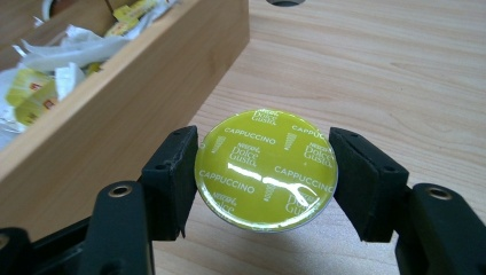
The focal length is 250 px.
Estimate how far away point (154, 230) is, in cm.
7.3
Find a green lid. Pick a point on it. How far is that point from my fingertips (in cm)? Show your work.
Where the fingertips would meet: pixel (262, 151), depth ≈ 11.2 cm
Green lid: pixel (265, 167), depth ≈ 8.2 cm
Forward = object depth - fingertip depth = 8.2 - 11.2 = -3.0 cm
Right of the fingertips ≈ -0.1 cm
Down from the fingertips ≈ 0.3 cm
Distance = √(forward² + right² + down²) = √((-3.0)² + (-0.1)² + 0.3²) = 3.0 cm
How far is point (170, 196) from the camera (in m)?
0.070
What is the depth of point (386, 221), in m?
0.073
